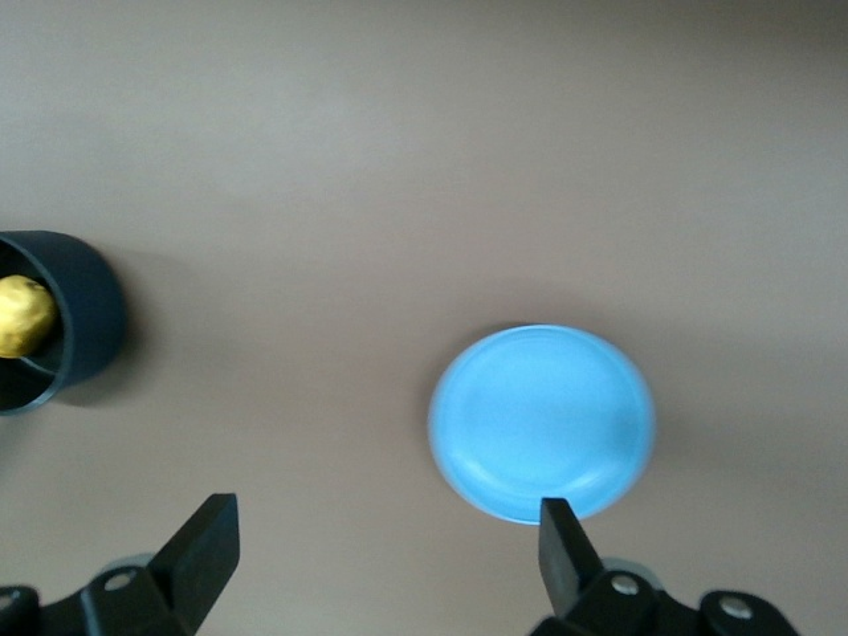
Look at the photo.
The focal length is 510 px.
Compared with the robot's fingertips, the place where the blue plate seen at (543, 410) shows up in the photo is higher.
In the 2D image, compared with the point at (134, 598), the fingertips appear higher.
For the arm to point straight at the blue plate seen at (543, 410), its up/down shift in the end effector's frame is 6 centimetres down.
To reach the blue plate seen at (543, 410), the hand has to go right.
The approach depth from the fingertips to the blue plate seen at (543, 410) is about 32 centimetres.
